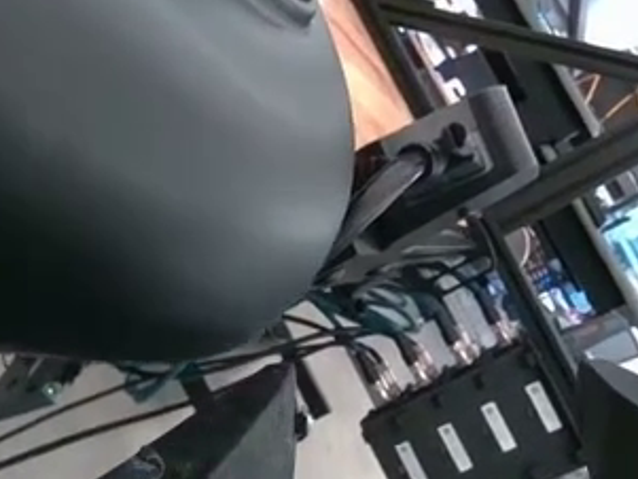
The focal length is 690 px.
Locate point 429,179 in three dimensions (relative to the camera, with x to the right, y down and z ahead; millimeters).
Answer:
(29, -16, 179)

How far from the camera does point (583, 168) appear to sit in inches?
23.18

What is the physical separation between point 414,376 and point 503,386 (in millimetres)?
91

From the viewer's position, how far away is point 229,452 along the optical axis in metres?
0.07

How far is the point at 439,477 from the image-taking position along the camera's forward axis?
61.8 cm

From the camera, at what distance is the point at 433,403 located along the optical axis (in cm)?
62.0

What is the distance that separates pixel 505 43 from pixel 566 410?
335mm

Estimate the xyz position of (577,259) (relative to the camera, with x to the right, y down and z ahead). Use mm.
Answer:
(427, 33, 1102)

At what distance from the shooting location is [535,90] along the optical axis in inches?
44.89

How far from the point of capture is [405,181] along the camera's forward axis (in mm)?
156

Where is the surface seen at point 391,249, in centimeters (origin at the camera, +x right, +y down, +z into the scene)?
(2.2, 0.3, 20.9)

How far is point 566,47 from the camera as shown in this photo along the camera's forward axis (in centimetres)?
60.1

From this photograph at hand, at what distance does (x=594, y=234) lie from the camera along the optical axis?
1.09 meters

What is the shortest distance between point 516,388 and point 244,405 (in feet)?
1.82

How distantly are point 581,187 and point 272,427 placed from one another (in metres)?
0.56

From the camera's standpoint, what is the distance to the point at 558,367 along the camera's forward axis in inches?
23.11

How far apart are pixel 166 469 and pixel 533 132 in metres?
1.15
